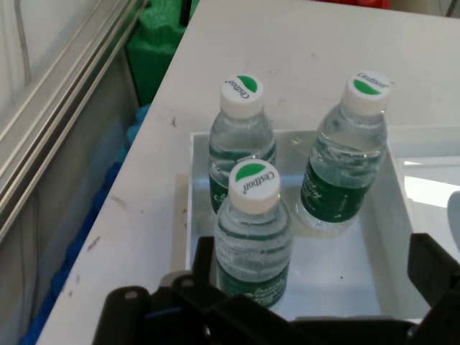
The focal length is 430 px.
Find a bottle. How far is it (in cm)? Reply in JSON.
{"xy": [253, 233], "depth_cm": 29.1}
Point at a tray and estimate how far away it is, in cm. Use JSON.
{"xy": [352, 273], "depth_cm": 42.8}
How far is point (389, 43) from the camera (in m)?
0.643
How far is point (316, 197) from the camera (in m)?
0.402
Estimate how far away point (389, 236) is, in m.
0.426
